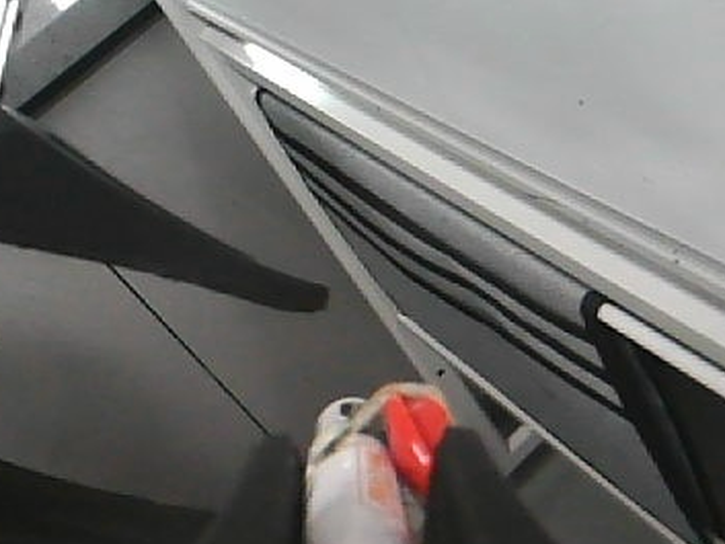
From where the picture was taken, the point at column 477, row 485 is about 9.8cm away.
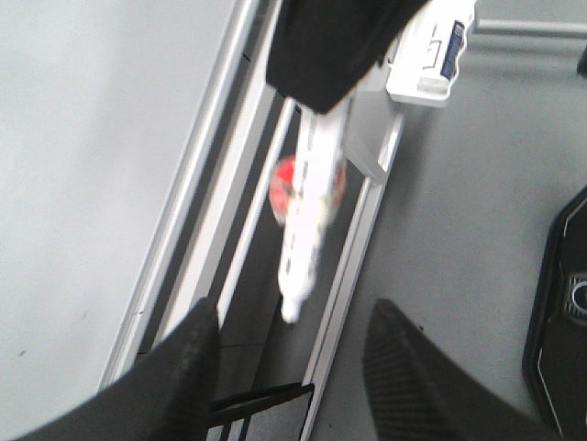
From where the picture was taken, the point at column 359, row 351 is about 101.6cm away.
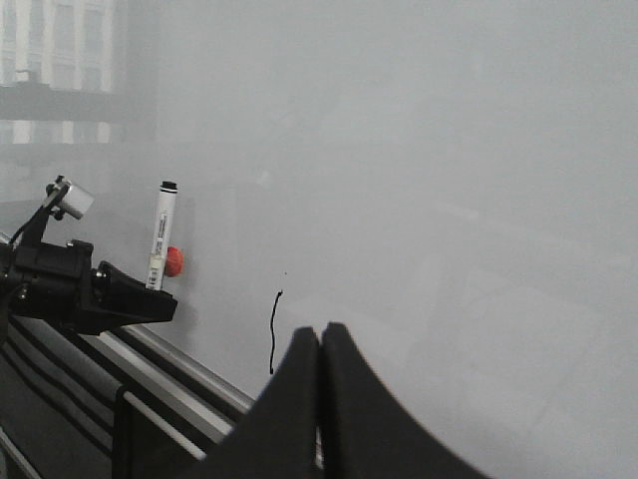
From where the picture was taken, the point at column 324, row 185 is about 38.3cm away.
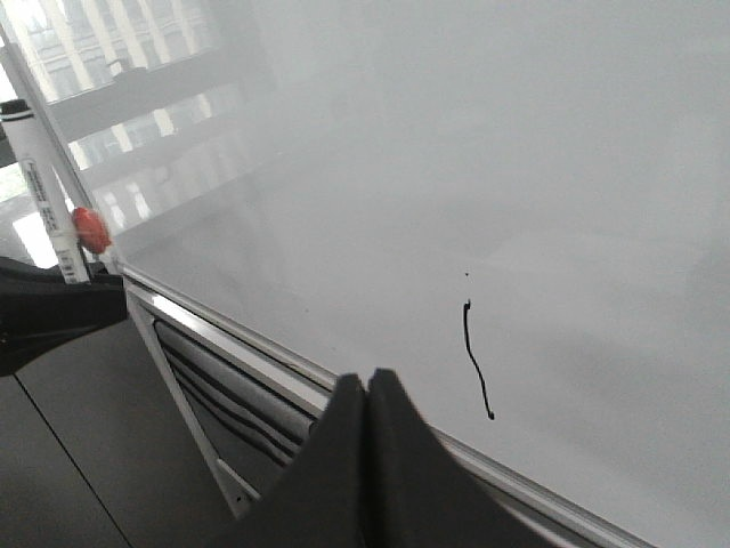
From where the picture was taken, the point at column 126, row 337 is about 91.4cm away.
